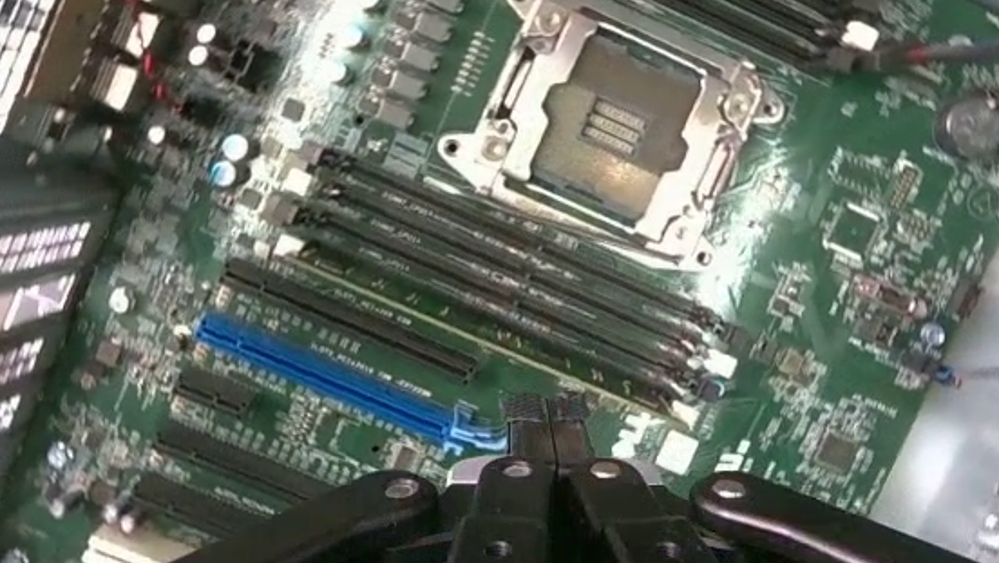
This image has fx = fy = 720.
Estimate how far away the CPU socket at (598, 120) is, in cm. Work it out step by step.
Physical size: about 8.4 cm
Edges: (501, 77), (729, 178)
Size in the image = sqrt((729 - 501)^2 + (178 - 77)^2) = 249 px
Depth = focal length * physical size / size in the image = 720 * 8.4 / 249 = 24.3 cm
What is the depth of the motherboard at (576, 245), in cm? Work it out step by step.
Physical size: about 30.3 cm
Edges: (107, 147), (957, 326)
Size in the image = sqrt((957 - 107)^2 + (326 - 147)^2) = 869 px
Depth = focal length * physical size / size in the image = 720 * 30.3 / 869 = 25.1 cm
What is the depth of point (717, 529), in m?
0.097
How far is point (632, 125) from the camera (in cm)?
24.3
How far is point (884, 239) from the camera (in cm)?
25.0
